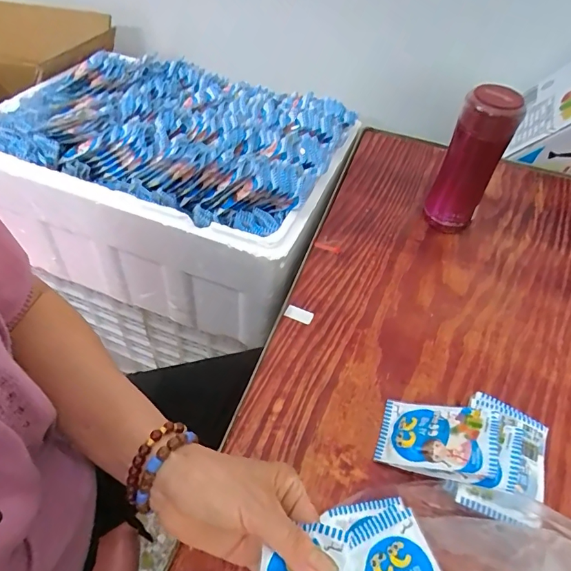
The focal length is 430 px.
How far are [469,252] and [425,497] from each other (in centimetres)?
33.7

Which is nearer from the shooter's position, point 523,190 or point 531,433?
point 531,433

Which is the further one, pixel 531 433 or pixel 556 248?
pixel 556 248

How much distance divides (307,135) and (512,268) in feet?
1.167

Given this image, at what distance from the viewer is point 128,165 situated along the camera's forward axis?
2.159 feet

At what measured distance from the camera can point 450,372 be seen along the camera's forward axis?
473 mm

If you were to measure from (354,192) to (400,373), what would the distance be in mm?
321

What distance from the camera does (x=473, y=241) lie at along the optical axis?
23.51 inches

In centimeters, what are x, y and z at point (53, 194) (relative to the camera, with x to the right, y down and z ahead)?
(-33.0, -13.0, 62.0)

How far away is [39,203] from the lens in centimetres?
64.7

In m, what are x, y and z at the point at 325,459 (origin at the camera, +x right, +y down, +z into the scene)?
(0.038, 0.163, 0.406)

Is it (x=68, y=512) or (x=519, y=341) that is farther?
(x=519, y=341)

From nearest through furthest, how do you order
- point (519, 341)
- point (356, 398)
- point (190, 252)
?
1. point (356, 398)
2. point (519, 341)
3. point (190, 252)

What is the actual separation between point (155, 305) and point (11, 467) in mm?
453

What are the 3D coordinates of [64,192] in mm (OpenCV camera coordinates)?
(-309, -131, 608)

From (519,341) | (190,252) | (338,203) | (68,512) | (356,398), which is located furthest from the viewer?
(338,203)

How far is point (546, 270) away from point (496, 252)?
68mm

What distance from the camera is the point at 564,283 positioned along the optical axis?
0.571 meters

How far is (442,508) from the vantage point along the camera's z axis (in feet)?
1.208

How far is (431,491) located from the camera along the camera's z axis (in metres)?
0.376

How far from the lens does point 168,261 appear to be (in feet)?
2.033

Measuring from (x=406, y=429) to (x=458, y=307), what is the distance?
0.185 m

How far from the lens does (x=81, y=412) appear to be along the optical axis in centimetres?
32.6
